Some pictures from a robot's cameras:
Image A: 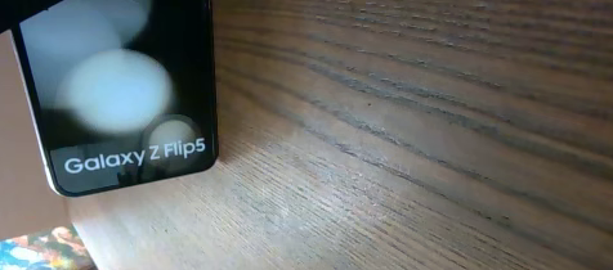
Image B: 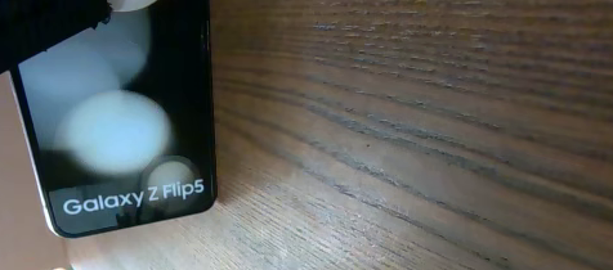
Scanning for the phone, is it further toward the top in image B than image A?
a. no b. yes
a.

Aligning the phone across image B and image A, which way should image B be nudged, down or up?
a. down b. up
b.

